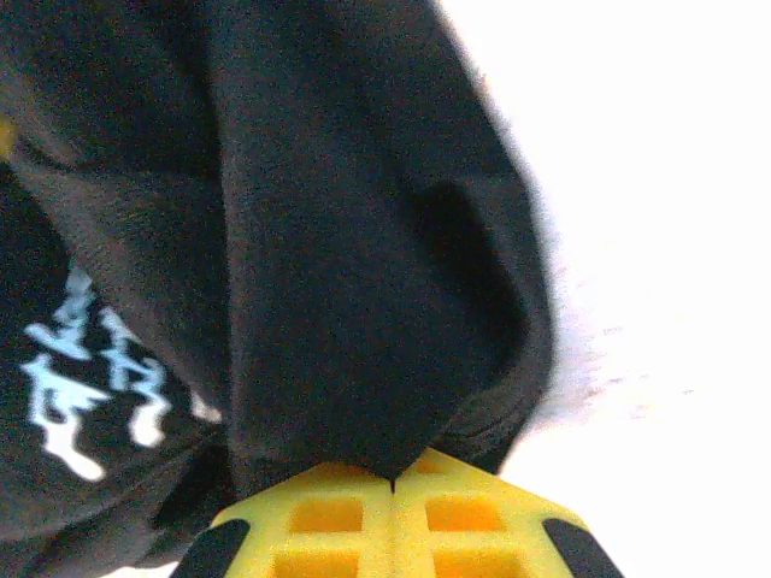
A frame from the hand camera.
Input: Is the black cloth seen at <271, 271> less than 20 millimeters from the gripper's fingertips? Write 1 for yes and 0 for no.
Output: 0
